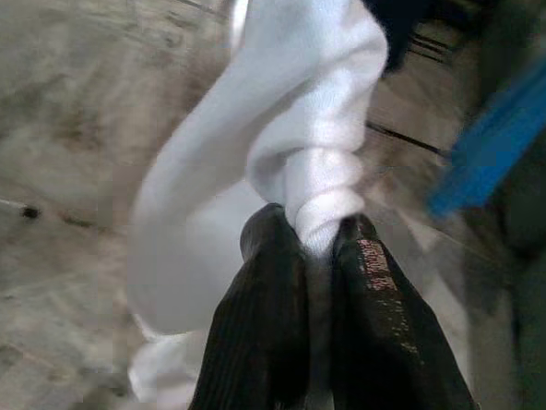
Query: Determine whether the spot at pixel <296, 105> is positioned at a distance of less than 20 cm from the camera.
Result: Yep
Query: Estimate the camera's range to the spot at pixel <102, 294>. Measure in cm. Round it.
Result: Around 83 cm
Query: Along the optical axis, what's the offset from the spot at pixel <376, 64> to the spot at pixel <83, 340>? Measure in cm. Round it.
Result: Around 69 cm
Query: how far away is the spot at pixel <83, 340> from the spot at pixel <296, 105>
Measure in cm. Round it.
Result: Around 85 cm
Query: Depth of the spot at pixel <496, 393> from the viewer? Measure in cm. Round it.
Result: Around 82 cm
Query: how far is the spot at pixel <496, 393> from the spot at pixel <352, 308> in real life
Measure in cm. Round it.
Result: Around 99 cm
Query: Give me the range from the camera to the spot at pixel <352, 308>. Measure in cm. Round it.
Result: Around 6 cm
